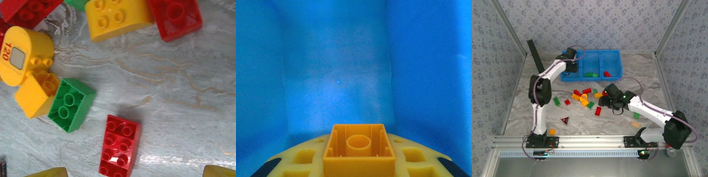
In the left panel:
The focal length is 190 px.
Query: how much further forward from the fingertips to the green brick at pixel (70, 104)
Result: 98 mm
Query: Relative to my fingertips, how far to the side is the red brick at pixel (120, 148)?
Result: 14 mm left
Query: Camera distance of the red brick at pixel (120, 148)?
Result: 175 mm
